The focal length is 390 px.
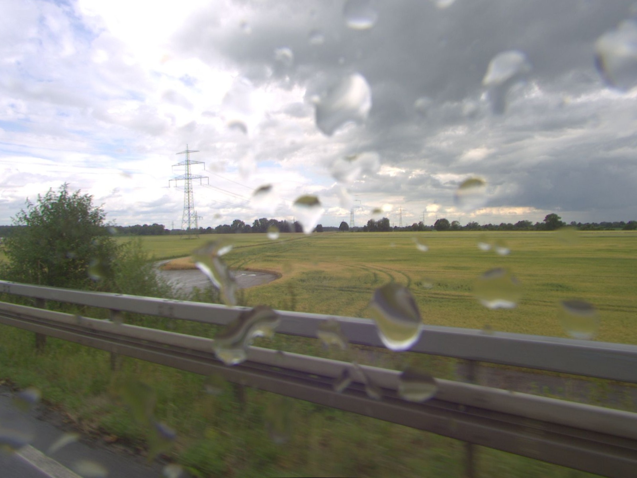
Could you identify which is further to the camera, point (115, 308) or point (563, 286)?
point (563, 286)

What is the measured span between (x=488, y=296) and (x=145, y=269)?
29.1 m

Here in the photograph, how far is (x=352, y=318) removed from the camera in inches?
935

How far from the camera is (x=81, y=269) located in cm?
988

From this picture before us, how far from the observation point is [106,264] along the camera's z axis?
9889 mm

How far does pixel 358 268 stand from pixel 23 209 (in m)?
45.3

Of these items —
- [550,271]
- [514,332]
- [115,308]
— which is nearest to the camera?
[115,308]

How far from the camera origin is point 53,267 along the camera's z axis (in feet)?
28.3

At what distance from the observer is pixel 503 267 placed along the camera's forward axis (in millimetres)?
53491

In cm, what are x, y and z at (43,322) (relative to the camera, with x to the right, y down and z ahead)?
(-350, 103, 492)

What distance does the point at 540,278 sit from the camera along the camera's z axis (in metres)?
40.9

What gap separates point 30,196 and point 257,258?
65.9 m

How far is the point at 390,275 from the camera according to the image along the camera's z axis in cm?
4624

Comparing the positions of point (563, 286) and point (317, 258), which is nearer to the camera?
point (563, 286)

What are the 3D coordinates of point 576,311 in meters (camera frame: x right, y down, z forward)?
(16.30, 4.43, 24.85)

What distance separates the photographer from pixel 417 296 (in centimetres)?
3166

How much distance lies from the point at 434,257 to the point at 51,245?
2664 inches

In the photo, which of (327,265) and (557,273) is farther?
(327,265)

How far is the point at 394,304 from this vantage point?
27500 millimetres

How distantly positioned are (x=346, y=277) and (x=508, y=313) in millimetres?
21072

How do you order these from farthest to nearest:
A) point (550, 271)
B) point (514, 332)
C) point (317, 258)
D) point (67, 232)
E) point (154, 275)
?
1. point (317, 258)
2. point (550, 271)
3. point (514, 332)
4. point (67, 232)
5. point (154, 275)

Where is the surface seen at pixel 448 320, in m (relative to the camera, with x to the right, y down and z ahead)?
(7.65, 4.59, 23.00)

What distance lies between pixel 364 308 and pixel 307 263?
121ft
